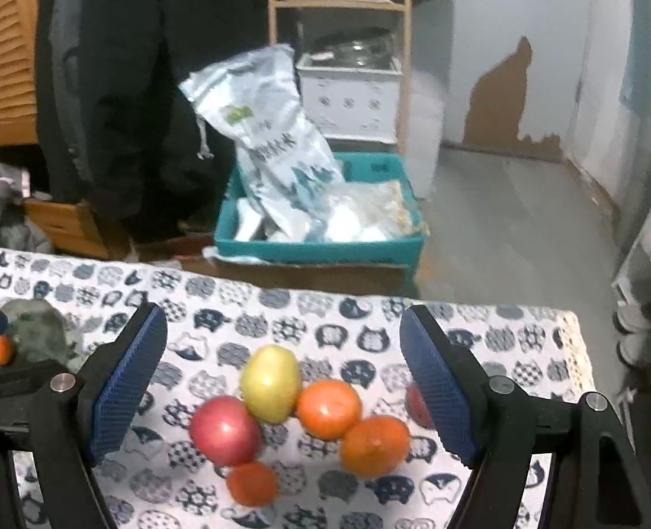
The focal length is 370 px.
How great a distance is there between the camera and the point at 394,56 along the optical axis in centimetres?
77.2

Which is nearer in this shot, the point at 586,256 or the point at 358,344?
the point at 358,344

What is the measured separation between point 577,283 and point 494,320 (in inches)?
32.91

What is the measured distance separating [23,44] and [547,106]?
199.7 cm

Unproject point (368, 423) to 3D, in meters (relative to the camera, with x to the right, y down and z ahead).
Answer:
(0.043, 0.149, 0.317)

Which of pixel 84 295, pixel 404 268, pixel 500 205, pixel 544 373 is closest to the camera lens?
pixel 544 373

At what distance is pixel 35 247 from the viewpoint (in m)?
0.883

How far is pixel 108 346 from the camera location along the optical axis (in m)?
0.086

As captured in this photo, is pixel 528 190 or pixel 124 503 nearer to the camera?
pixel 124 503

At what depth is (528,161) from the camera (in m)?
1.556

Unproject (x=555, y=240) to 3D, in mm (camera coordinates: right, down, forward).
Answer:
(842, -56, 1144)

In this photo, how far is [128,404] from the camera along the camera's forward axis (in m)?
0.081

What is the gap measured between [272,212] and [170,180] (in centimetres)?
26.6

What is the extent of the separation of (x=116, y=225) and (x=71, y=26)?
62.7cm

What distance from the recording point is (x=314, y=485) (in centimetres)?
31.9

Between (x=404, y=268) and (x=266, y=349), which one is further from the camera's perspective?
(x=404, y=268)

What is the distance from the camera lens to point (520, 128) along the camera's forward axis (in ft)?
4.907

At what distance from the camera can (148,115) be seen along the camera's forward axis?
591mm

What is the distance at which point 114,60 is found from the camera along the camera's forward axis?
0.485 metres

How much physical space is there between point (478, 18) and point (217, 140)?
1.287 meters

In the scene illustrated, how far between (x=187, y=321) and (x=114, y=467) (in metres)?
0.210

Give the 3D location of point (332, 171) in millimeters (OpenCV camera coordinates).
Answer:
(14, -185, 716)

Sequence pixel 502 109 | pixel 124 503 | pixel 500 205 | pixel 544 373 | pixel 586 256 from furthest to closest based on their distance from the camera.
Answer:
pixel 502 109 → pixel 500 205 → pixel 586 256 → pixel 544 373 → pixel 124 503
